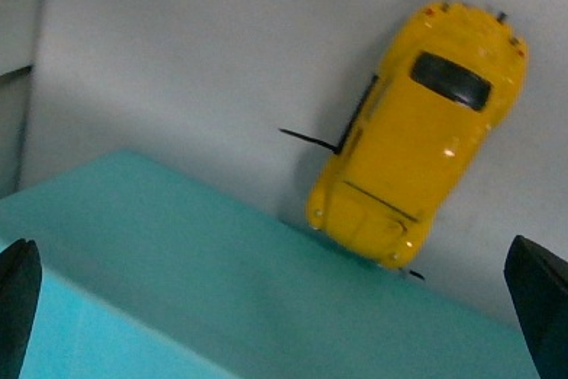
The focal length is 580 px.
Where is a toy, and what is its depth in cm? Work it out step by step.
Position in the image: (415, 135)
Edge pixels: (347, 249), (489, 12)
Size in the image = sqrt((489 - 347)^2 + (249 - 12)^2) = 276 px
Actual size ≈ 9.8 cm
Depth = focal length * actual size / size in the image = 580 * 9.8 / 276 = 20.6 cm
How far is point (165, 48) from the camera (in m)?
0.267
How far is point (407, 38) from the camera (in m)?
0.196
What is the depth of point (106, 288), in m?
0.177
